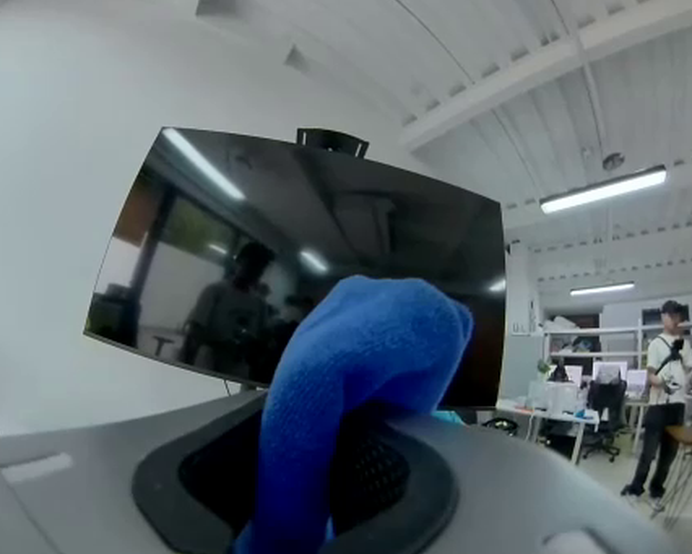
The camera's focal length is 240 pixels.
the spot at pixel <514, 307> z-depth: 315 cm
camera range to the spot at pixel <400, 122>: 197 cm
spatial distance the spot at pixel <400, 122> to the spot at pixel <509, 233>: 235 cm
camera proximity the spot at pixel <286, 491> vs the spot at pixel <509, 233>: the spot at pixel <286, 491>
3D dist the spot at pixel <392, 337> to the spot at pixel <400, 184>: 76 cm
